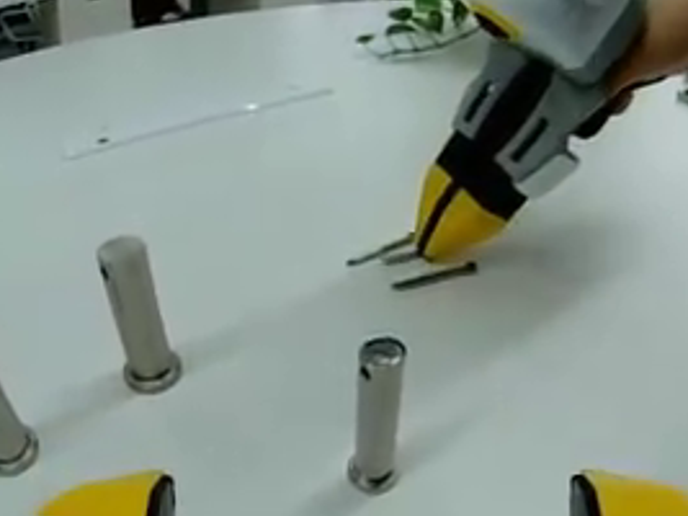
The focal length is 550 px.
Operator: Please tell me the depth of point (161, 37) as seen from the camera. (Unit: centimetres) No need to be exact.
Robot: around 87 centimetres
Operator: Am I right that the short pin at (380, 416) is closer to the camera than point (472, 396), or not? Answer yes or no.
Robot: yes
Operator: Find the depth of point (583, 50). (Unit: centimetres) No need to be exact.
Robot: around 20 centimetres
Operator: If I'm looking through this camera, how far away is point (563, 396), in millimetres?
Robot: around 221 millimetres
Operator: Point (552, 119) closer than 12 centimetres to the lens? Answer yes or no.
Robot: no
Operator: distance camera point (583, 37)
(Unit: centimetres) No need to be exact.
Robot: around 20 centimetres
